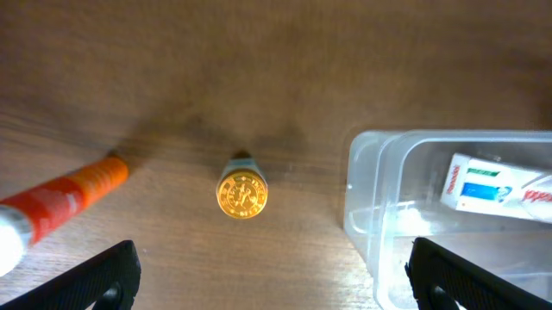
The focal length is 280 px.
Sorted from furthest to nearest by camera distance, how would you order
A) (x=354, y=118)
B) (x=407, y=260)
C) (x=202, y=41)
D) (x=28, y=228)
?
(x=407, y=260), (x=354, y=118), (x=202, y=41), (x=28, y=228)

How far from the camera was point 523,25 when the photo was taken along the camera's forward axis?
0.277m

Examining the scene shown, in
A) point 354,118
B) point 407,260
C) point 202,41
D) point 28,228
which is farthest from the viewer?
point 407,260

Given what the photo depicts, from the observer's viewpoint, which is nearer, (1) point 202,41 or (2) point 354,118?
(1) point 202,41

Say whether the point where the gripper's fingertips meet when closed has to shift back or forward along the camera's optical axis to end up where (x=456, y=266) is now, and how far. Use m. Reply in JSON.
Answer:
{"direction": "back", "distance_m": 0.023}

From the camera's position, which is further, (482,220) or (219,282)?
(482,220)

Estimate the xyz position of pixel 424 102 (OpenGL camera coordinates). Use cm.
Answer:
(14.8, 5.4, -27.9)

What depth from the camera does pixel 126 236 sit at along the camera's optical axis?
26.7 centimetres

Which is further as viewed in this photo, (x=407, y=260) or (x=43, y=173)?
(x=407, y=260)

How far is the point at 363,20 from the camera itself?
0.259 meters

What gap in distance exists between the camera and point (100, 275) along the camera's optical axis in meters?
0.075

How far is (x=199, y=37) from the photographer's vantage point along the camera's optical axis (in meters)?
0.245

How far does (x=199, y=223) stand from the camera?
0.274 m

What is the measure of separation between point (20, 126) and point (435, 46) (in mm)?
387

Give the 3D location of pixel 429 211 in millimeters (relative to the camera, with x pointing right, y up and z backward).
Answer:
(165, -60, -301)

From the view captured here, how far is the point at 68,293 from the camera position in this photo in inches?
2.51

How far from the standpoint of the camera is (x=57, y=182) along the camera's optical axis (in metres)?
0.173

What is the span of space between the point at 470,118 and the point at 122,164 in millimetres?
345

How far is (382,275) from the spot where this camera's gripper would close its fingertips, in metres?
0.132

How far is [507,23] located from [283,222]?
0.981ft

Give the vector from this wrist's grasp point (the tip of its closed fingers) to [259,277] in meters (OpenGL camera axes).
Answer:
(-0.018, -0.094, -0.197)

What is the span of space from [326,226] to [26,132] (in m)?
0.290

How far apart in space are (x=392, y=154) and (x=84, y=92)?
25.4 centimetres

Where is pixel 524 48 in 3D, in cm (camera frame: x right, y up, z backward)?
(25.2, 10.9, -28.1)

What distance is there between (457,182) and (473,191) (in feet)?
0.062

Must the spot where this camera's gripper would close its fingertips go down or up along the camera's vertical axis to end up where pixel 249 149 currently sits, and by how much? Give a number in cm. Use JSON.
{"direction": "up", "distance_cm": 4.0}

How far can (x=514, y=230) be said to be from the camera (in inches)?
12.55
